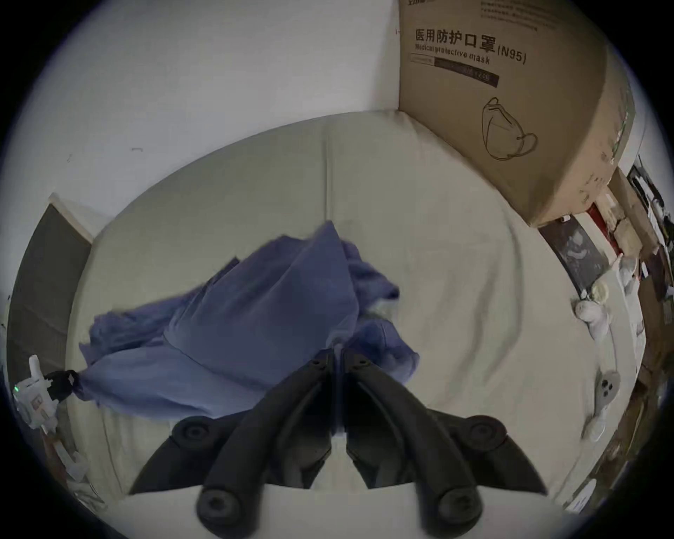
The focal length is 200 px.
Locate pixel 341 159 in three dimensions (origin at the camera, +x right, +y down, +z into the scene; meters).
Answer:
(0.010, -0.217, 0.353)

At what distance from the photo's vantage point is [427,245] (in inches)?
9.34

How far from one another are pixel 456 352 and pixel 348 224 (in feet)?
0.670

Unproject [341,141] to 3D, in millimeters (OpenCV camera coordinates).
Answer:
(9, -291, 395)

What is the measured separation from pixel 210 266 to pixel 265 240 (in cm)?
9.3

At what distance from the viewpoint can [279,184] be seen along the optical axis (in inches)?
12.95

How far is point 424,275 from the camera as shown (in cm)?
21.7

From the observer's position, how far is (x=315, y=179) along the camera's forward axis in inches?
12.78

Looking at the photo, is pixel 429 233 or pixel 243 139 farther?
pixel 243 139

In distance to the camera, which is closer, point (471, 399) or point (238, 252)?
point (471, 399)

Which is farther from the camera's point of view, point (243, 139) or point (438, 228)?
point (243, 139)

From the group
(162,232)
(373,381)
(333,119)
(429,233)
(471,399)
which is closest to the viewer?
(373,381)

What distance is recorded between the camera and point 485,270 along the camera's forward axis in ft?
0.692

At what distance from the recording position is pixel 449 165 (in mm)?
327

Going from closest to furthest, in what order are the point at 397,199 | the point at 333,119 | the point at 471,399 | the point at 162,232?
the point at 471,399 < the point at 397,199 < the point at 162,232 < the point at 333,119

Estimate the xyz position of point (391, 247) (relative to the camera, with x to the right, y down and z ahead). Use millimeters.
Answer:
(68, -28, 240)

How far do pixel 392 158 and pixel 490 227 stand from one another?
223 millimetres

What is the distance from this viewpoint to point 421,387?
0.159 m

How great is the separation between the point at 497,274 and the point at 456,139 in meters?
0.365

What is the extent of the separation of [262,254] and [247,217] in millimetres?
94

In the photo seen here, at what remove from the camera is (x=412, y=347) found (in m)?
0.180

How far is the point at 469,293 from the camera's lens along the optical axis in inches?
7.86

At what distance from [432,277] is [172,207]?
553mm
